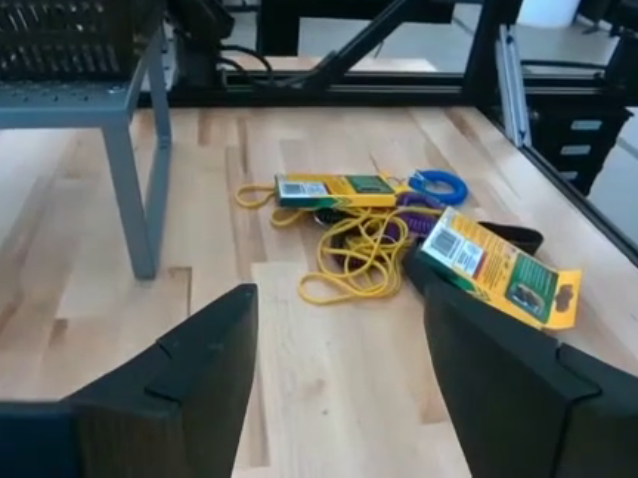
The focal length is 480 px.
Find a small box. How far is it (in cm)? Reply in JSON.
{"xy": [532, 291], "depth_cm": 33.8}
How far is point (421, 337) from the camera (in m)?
0.32
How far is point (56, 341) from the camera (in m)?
0.30
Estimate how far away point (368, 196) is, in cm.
39.6
